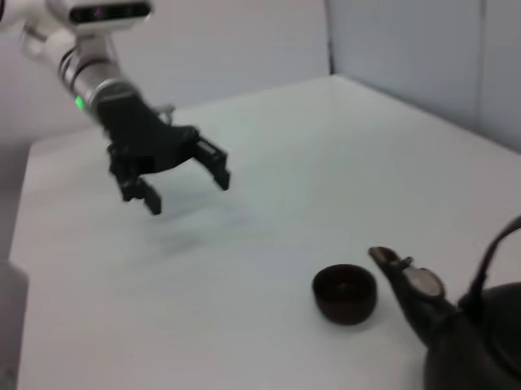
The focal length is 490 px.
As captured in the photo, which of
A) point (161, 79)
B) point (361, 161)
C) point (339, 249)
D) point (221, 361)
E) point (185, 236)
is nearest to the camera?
point (221, 361)

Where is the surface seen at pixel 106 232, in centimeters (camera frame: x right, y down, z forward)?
(-18.5, 4.3, 57.3)

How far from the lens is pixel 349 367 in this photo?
0.358 m

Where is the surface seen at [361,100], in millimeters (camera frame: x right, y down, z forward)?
(170, -169, 876)

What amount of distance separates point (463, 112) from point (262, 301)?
0.430 meters

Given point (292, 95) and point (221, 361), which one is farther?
point (292, 95)

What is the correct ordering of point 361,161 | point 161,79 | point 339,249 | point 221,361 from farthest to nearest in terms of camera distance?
point 161,79 > point 361,161 > point 339,249 > point 221,361

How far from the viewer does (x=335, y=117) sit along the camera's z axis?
0.816 meters

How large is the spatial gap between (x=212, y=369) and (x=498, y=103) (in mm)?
483

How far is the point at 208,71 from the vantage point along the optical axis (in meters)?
0.930

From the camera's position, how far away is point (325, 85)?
983 millimetres

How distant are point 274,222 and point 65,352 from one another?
244 millimetres

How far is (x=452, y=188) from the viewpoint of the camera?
1.861ft

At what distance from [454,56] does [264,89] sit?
408 mm

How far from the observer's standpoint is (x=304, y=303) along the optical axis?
0.423m

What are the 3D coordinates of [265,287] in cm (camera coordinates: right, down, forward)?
(0.0, 8.3, 44.9)

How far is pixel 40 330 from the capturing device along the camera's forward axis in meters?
0.435

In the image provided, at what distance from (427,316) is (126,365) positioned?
0.774 feet

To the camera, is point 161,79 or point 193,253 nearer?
point 193,253

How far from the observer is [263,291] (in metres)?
0.443

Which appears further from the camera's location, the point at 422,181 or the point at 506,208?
the point at 422,181

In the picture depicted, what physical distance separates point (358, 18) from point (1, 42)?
0.586 metres

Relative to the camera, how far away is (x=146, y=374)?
37.6 centimetres
